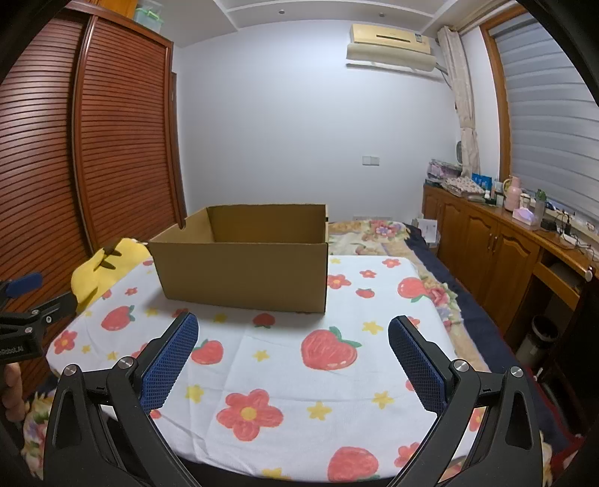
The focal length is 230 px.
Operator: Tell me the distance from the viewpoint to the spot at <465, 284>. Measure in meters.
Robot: 1.359 m
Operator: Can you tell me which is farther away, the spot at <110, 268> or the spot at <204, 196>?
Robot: the spot at <204, 196>
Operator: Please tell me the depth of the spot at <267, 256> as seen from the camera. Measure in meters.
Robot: 0.320 m
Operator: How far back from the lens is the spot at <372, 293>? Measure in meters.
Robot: 0.394 m
